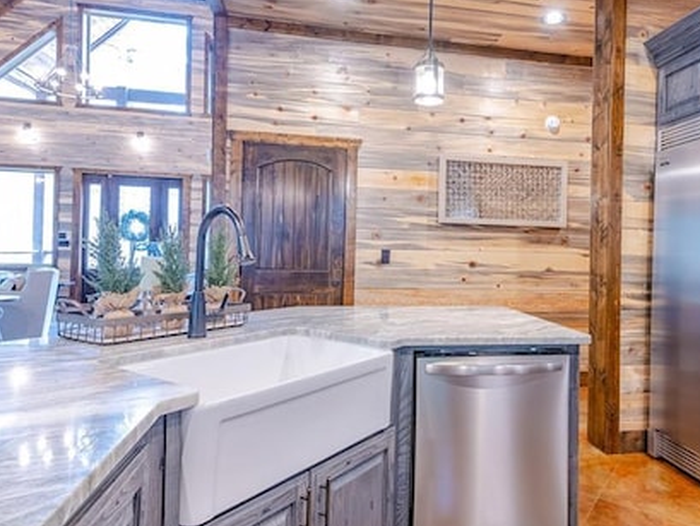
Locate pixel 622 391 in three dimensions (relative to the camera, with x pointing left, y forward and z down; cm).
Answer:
(-160, 299, 75)

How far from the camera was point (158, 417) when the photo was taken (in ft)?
3.68

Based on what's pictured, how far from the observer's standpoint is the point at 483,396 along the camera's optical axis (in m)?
1.82

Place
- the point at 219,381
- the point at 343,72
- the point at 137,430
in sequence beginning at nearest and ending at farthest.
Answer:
the point at 137,430, the point at 219,381, the point at 343,72

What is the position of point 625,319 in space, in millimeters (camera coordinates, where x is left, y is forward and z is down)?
(-1622, 2988, 334)

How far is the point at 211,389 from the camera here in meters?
1.78

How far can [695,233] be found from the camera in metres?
2.53

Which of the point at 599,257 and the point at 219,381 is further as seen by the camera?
the point at 599,257

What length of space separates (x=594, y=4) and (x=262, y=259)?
116 inches

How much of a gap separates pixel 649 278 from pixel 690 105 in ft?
3.30

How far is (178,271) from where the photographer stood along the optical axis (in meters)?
1.89

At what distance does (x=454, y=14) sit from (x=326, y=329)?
285cm

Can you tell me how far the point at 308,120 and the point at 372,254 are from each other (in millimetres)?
1134

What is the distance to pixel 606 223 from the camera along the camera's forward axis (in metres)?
2.97

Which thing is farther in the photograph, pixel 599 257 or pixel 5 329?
pixel 5 329

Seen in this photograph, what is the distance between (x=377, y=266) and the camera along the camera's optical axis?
4279 millimetres

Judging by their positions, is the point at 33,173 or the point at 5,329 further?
the point at 33,173

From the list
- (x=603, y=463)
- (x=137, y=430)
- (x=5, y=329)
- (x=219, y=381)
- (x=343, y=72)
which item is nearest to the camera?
(x=137, y=430)

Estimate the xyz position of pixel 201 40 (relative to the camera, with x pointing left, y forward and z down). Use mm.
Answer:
(2275, 8701, -3486)

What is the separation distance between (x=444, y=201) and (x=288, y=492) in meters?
3.14

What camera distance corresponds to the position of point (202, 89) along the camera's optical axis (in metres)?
8.80

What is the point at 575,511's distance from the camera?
1908 mm

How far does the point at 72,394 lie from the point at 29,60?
9396 mm
